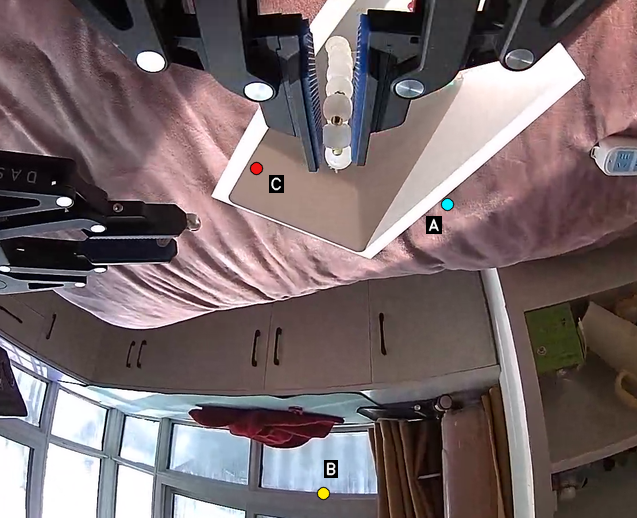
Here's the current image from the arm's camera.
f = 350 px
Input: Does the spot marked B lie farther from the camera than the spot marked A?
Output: Yes
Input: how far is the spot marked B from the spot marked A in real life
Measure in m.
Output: 1.489m
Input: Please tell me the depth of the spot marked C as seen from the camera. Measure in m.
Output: 0.361m
